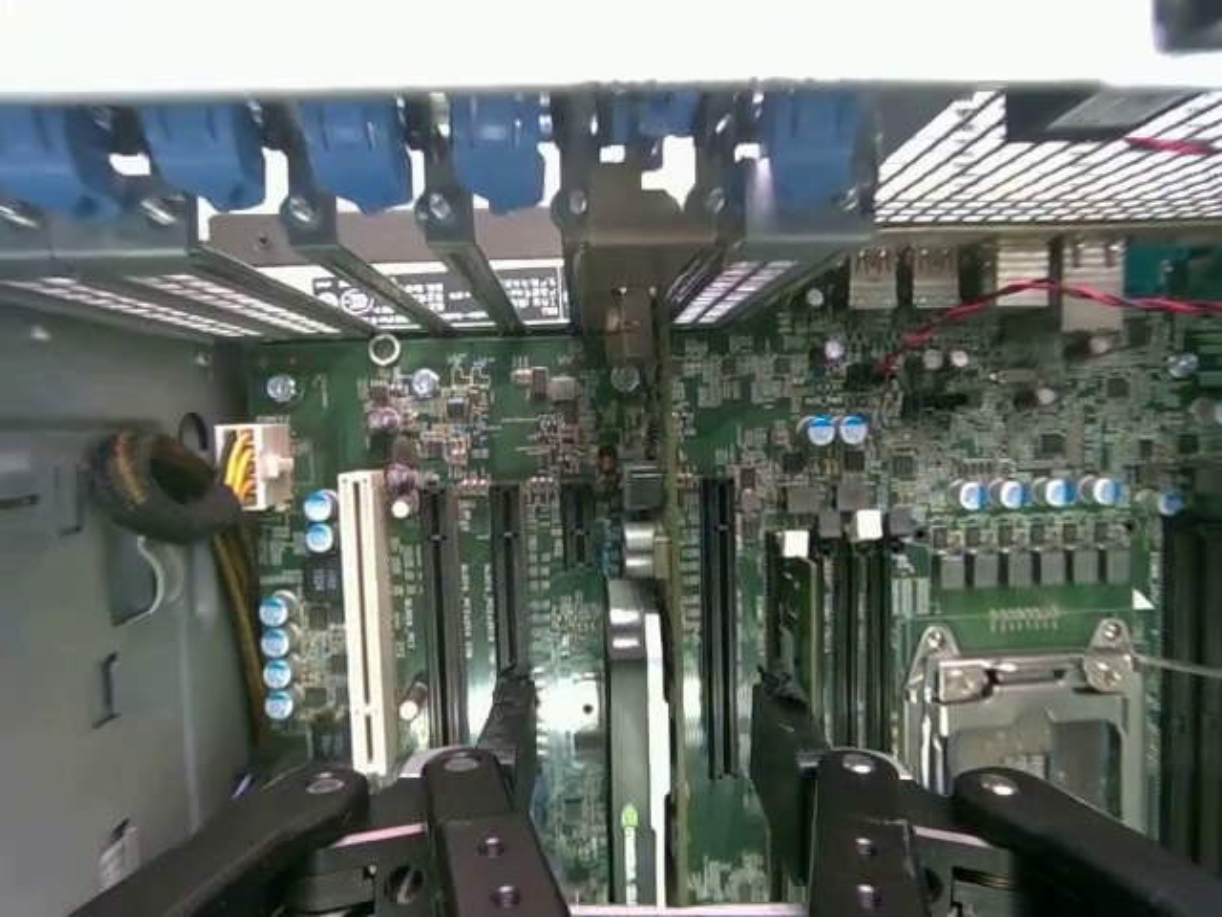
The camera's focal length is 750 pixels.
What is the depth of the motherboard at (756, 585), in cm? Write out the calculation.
Physical size ≈ 27.3 cm
Endpoints: (271, 660), (1166, 522)
Size in pixels = √((1166 − 271)² + (660 − 522)²) = 906 px
Depth = focal length × physical size ÷ size in pixels = 750 × 27.3 ÷ 906 = 22.6 cm
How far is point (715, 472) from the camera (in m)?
0.224
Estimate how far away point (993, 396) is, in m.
0.226
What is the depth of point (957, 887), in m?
0.092
